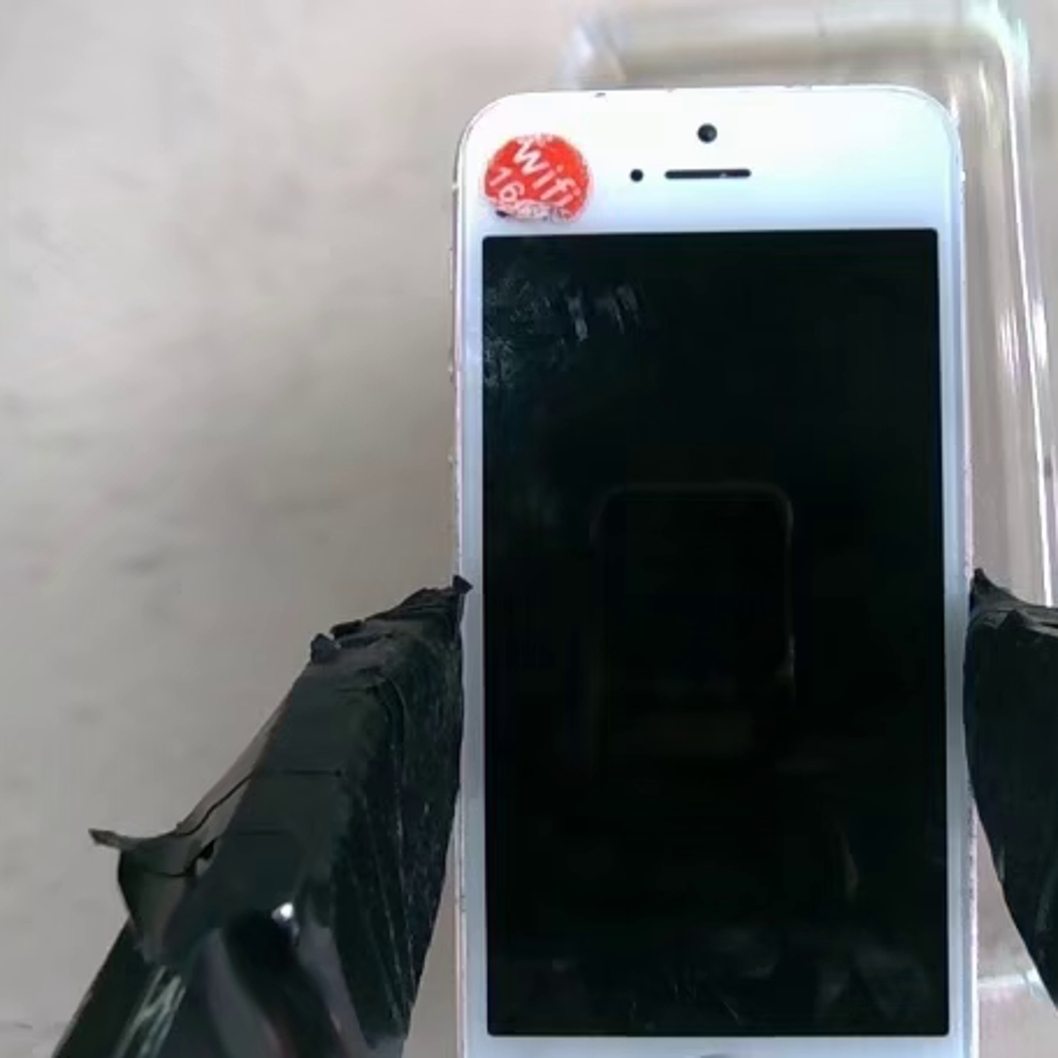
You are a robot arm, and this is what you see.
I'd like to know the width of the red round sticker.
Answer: 1.1 cm
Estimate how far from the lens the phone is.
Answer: 9.3 cm
